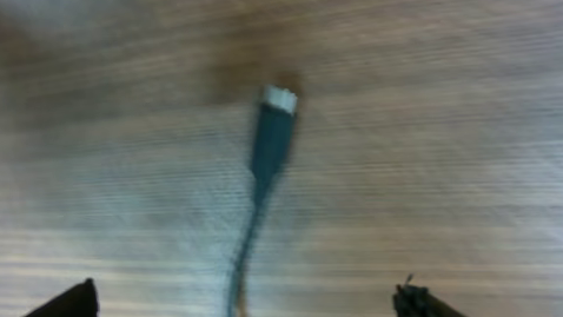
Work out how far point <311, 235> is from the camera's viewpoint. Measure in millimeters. about 140 mm
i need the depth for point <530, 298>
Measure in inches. about 5.4 in
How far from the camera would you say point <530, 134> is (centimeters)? about 11.4 cm
